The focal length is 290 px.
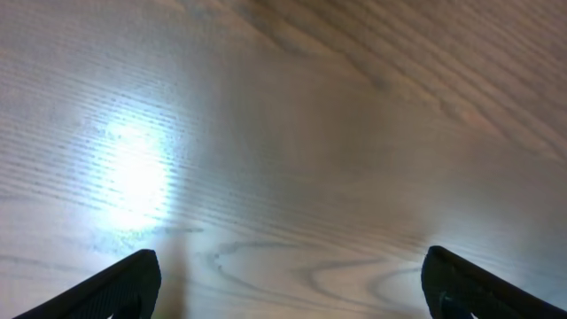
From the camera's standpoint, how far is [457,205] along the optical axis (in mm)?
338

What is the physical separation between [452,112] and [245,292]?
0.963ft

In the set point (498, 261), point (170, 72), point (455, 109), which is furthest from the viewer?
point (498, 261)

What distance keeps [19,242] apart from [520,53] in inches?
19.46

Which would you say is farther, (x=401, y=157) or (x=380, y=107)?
(x=401, y=157)

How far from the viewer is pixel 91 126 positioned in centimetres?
22.5

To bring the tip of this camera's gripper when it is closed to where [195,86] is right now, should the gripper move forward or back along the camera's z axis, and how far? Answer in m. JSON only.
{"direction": "forward", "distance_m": 0.133}

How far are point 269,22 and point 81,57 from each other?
5.48 inches

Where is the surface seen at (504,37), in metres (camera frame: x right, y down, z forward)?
(0.204, -0.114, 0.265)

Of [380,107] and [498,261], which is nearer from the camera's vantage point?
[380,107]

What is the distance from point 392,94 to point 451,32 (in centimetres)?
7.2

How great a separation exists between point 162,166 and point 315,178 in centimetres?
14.2

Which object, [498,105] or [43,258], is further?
[498,105]

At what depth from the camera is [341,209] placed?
0.306 meters

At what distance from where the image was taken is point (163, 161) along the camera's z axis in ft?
0.812

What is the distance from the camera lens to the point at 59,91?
21.1 cm

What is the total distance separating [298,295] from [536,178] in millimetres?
323

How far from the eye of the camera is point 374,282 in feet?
1.187

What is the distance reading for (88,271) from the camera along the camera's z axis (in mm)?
276

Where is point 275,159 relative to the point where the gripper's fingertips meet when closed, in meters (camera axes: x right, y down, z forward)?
(-0.008, -0.034, 0.173)

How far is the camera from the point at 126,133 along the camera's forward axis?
232 millimetres

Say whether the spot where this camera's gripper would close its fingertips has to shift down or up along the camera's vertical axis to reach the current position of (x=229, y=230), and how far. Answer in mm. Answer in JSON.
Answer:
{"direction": "down", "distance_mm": 37}

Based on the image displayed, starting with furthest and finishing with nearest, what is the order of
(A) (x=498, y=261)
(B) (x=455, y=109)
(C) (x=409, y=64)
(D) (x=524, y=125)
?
1. (A) (x=498, y=261)
2. (D) (x=524, y=125)
3. (B) (x=455, y=109)
4. (C) (x=409, y=64)

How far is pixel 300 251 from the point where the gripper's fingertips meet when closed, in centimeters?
23.3

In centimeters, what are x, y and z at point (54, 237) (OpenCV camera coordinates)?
(-20.8, 7.0, 25.5)

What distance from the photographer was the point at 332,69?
0.804ft

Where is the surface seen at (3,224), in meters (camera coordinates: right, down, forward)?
(-0.240, 0.055, 0.242)
